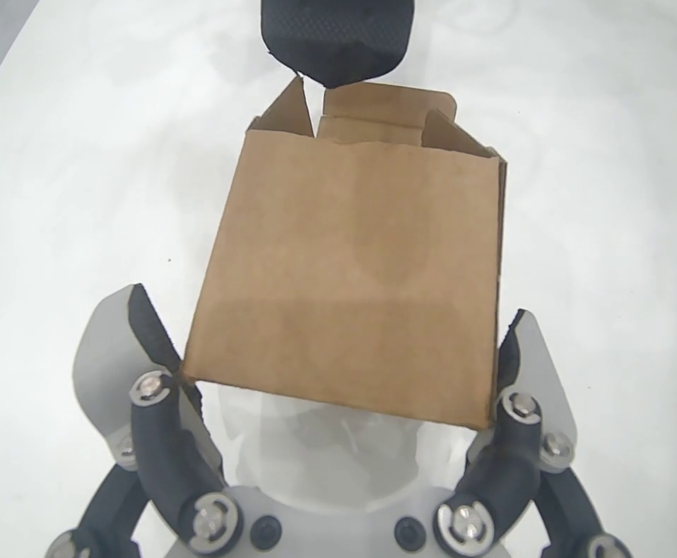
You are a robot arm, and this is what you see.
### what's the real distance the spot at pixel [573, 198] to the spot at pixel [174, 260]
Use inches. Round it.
9

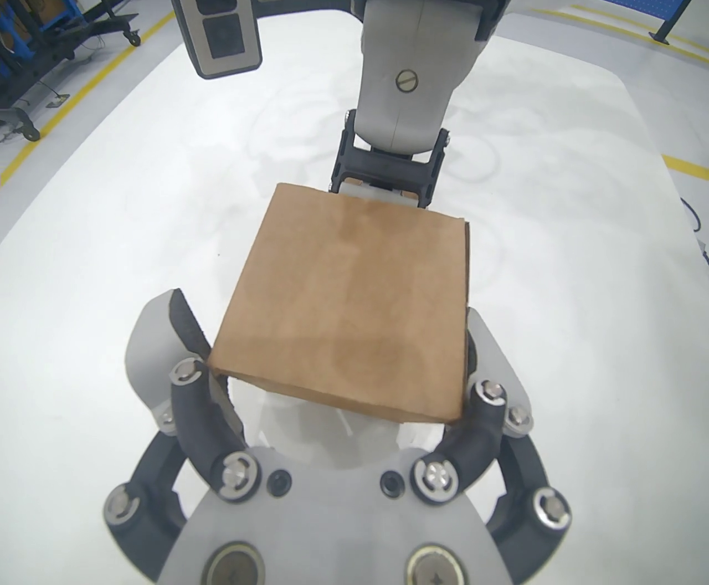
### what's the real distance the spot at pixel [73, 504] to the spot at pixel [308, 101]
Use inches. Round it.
14

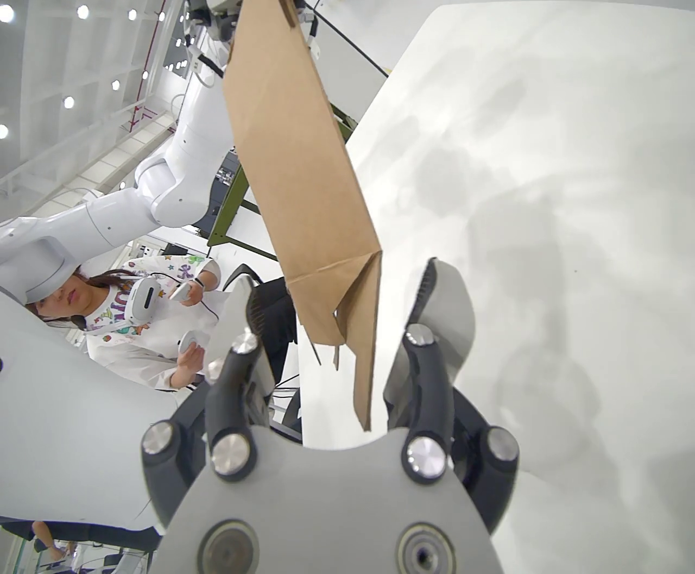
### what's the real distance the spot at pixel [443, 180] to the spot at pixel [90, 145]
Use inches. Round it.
270

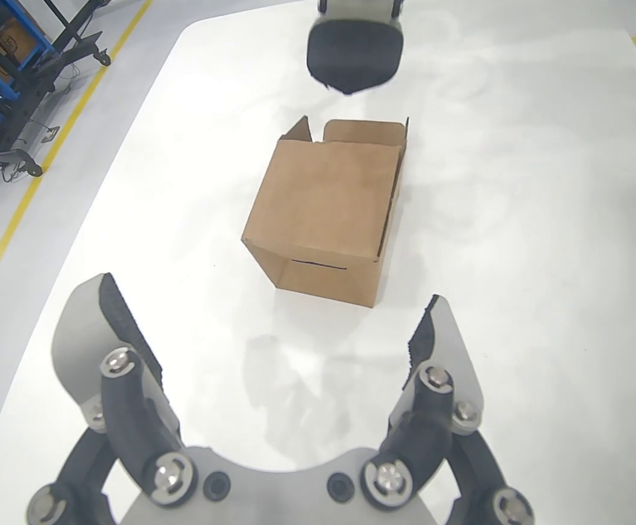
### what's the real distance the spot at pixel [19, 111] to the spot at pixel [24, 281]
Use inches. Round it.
48

